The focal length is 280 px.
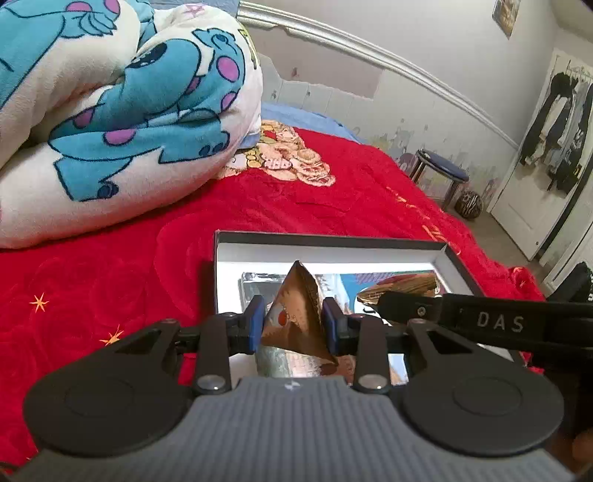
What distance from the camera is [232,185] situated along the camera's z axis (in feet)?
1.305

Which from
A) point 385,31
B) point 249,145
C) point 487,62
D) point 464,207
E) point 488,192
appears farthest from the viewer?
point 488,192

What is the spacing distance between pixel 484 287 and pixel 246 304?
35.9 cm

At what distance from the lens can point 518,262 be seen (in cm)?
178.2

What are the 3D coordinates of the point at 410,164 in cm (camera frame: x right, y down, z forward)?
(72.7, -44.2, 155.2)

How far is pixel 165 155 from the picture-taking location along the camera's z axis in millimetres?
258

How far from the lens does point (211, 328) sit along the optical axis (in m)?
0.089

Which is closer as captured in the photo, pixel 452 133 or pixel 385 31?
pixel 385 31

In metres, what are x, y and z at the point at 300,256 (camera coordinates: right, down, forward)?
(0.009, 0.022, 0.294)

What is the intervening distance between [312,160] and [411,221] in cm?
22.5

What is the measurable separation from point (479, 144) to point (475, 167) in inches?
9.18

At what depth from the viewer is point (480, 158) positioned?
1850 millimetres

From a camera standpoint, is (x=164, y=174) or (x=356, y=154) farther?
(x=356, y=154)

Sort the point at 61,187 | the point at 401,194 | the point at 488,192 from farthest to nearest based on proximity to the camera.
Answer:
1. the point at 488,192
2. the point at 401,194
3. the point at 61,187

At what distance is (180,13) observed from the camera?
0.973 feet

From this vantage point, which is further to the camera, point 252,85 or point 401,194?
point 401,194

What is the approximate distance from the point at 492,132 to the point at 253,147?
2.170m

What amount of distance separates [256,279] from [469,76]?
186.9cm

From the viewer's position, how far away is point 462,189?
2.012m

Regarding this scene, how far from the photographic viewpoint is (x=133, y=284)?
0.731 ft

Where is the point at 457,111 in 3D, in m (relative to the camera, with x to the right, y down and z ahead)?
(1.077, -0.814, 1.432)

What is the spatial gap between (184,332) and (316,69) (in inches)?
46.87

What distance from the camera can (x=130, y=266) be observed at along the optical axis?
237 millimetres
